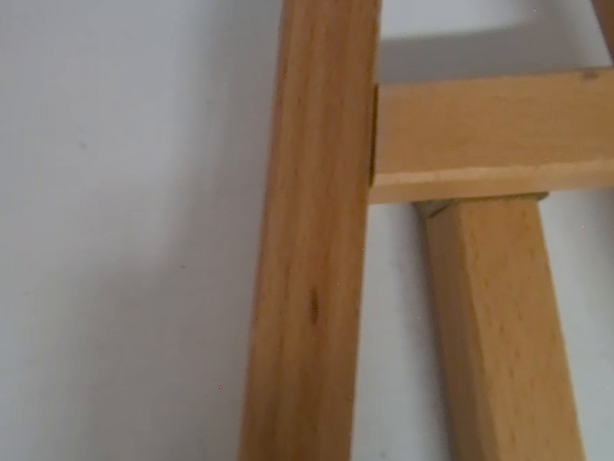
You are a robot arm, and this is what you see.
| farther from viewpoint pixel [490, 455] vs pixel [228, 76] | pixel [228, 76] |
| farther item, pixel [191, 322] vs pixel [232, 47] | pixel [232, 47] |
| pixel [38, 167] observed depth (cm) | 10.8 |
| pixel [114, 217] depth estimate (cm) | 10.7 |
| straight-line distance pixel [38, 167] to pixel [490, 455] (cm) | 11.9 |
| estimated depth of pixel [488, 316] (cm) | 10.0 |
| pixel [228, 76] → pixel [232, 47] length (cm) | 0.8 |
